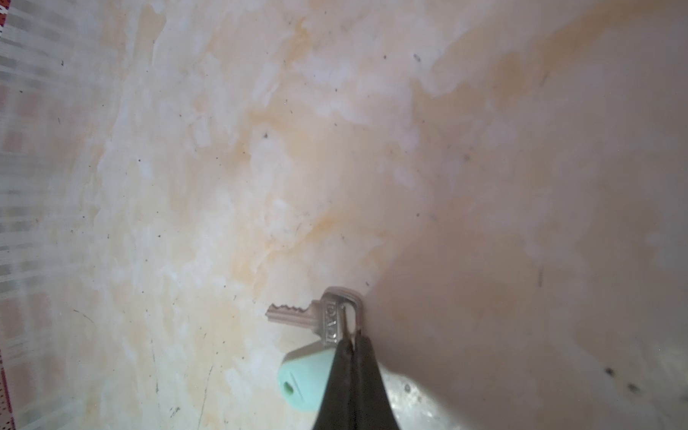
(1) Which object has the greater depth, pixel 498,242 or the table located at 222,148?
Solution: the table located at 222,148
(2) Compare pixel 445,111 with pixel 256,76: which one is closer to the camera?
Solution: pixel 445,111
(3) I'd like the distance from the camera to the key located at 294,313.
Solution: roughly 119 millimeters
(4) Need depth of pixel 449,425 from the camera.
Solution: roughly 88 millimeters
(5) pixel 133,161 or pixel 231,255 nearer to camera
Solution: pixel 231,255
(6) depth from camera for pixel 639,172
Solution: roughly 60 millimeters
